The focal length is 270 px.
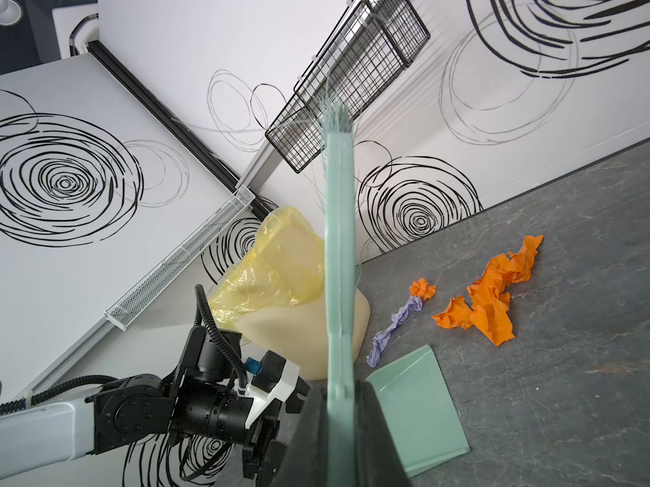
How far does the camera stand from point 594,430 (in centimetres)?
21.5

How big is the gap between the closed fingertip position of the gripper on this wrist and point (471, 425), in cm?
28.4

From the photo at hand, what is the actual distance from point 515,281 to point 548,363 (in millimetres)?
118

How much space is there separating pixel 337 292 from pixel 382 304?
52.3cm

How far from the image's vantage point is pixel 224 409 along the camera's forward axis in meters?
0.350

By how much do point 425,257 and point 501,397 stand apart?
329 mm

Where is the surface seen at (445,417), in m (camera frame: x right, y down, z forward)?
(0.144, 0.193, 0.316)

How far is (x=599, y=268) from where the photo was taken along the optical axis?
296 millimetres

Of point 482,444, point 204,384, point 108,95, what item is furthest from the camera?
point 108,95

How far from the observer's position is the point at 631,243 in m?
0.287

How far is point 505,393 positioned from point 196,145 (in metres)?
0.949

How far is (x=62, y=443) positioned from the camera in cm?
29.3

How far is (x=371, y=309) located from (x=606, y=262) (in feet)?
1.318

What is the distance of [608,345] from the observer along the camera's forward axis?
0.244 metres

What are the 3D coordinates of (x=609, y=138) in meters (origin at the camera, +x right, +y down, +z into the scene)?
(0.452, -0.155, 0.408)

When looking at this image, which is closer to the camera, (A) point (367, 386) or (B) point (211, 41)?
(A) point (367, 386)

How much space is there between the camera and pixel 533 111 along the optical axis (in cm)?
44.0

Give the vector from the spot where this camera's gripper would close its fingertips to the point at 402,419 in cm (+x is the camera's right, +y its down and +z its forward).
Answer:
(10.0, 17.0, 26.6)

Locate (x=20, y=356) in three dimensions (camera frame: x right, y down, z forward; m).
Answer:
(-0.582, 0.202, 0.555)

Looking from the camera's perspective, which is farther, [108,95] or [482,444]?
[108,95]

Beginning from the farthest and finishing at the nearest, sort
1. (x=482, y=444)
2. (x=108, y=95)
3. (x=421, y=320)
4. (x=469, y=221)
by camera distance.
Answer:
(x=108, y=95), (x=469, y=221), (x=421, y=320), (x=482, y=444)

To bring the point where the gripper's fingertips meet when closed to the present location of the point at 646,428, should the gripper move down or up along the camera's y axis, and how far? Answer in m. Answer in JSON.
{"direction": "down", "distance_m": 0.082}

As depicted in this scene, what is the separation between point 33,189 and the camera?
0.647 metres

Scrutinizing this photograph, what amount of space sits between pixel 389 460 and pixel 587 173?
1.782 feet

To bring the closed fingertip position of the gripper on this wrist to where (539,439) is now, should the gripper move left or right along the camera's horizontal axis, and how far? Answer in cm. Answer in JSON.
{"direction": "right", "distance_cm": 19.2}

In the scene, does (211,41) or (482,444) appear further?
(211,41)

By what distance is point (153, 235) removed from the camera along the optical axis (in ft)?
2.474
